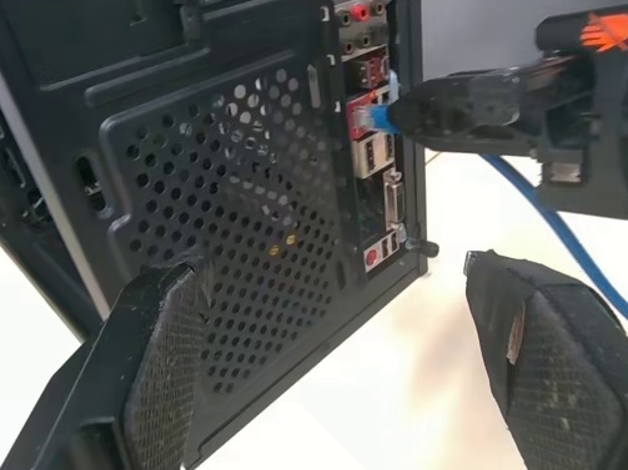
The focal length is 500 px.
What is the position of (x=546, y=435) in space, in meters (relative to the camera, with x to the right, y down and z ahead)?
(0.034, 0.029, 0.072)

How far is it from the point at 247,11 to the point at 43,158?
8.8 centimetres

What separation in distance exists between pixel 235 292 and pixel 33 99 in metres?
0.11

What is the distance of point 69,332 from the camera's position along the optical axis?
13.01 inches

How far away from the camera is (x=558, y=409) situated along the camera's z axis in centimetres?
6.9

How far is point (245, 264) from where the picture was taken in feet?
0.70

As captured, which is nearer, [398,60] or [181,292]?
[181,292]

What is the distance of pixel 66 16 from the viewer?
13.5cm

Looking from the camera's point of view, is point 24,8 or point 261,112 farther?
point 261,112

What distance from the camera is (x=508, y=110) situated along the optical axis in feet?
0.40

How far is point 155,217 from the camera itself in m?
0.17

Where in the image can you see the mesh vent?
(236, 173)

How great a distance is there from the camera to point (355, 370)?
27.0 centimetres

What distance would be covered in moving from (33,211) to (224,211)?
1.124 feet

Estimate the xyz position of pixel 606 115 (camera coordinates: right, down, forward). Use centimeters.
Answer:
(8.1, -3.3, 13.7)

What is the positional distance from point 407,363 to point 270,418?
7.9cm

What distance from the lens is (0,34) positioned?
0.412ft

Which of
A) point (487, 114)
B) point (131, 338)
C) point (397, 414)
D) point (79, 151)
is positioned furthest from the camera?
point (397, 414)
